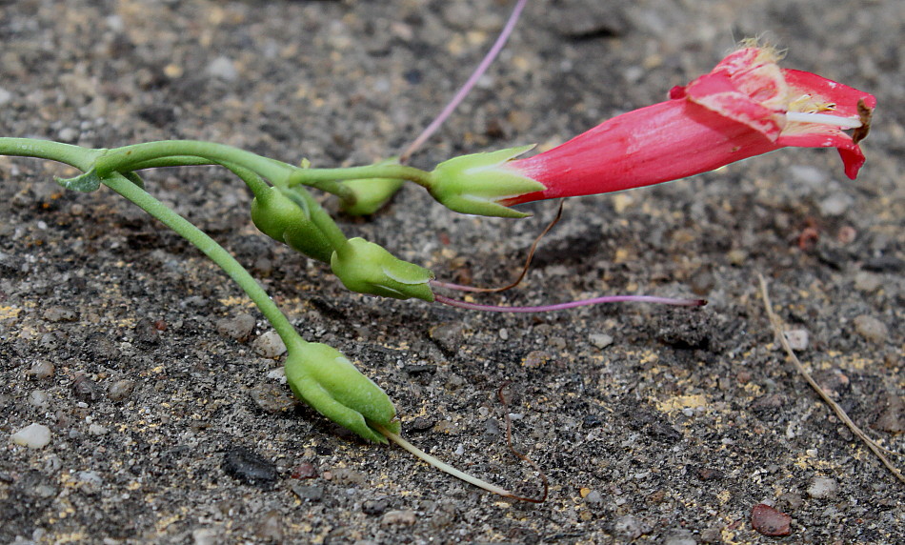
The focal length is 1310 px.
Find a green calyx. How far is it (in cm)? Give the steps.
Position in the image: (481, 183)
Edges: (429, 188), (542, 184)
Apparent size = √((542 − 429)² + (188 − 184)²) = 113 px
Actual size ≈ 1.1 cm
Distance = focal length × actual size / apparent size = 1310 × 1.1 / 113 = 12.8 cm
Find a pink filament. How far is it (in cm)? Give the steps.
Position in the image: (571, 304)
Edges: (435, 300), (706, 300)
Apparent size = 706 − 435 = 271 px
Actual size ≈ 2.8 cm
Distance = focal length × actual size / apparent size = 1310 × 2.8 / 271 = 13.5 cm
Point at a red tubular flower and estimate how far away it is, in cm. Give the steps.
Position in the image: (704, 130)
Edges: (472, 212), (870, 95)
Apparent size = √((870 − 472)² + (212 − 95)²) = 415 px
Actual size ≈ 4.0 cm
Distance = focal length × actual size / apparent size = 1310 × 4.0 / 415 = 12.6 cm
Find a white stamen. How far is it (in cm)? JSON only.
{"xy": [824, 119], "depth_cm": 12.5}
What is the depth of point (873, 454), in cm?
13.6
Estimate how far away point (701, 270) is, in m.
0.16
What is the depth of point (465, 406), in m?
0.13
